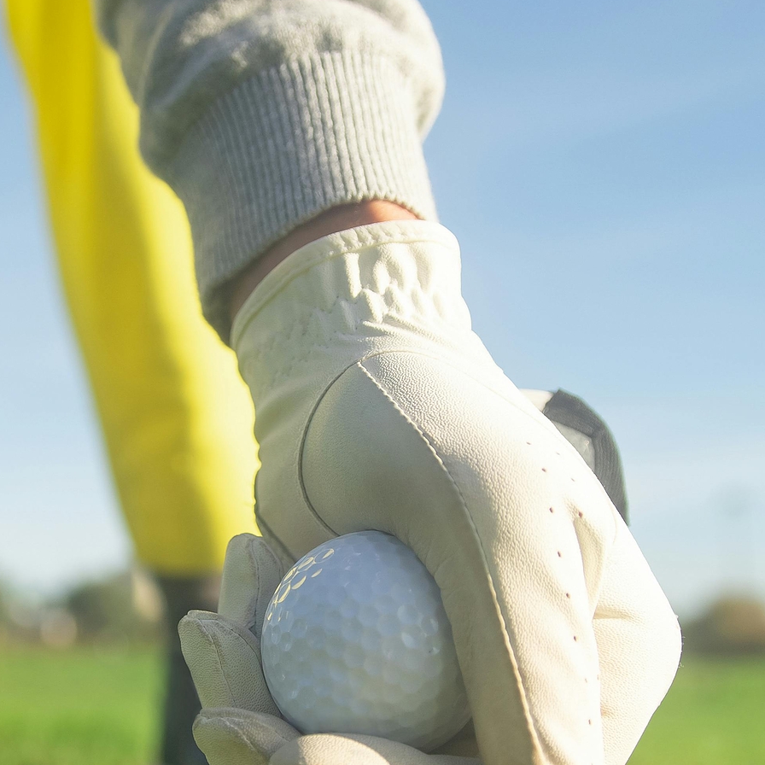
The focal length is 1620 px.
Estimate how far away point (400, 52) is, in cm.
38.2
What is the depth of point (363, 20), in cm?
37.8
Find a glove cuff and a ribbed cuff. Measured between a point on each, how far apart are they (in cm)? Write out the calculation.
Glove cuff: at (352, 305), depth ≈ 34.5 cm
Ribbed cuff: at (296, 160), depth ≈ 36.2 cm
Gap in the image plane ≈ 3.7 cm
Depth gap = 36.2 − 34.5 = 1.7 cm
Straight-line distance = √(gap in the image plane² + depth gap²) = √(3.7² + 1.7²) = 4.1 cm
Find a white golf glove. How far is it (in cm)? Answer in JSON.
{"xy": [486, 551], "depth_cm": 30.6}
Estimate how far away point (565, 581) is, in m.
0.310
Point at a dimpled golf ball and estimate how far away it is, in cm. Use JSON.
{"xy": [364, 644], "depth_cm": 30.6}
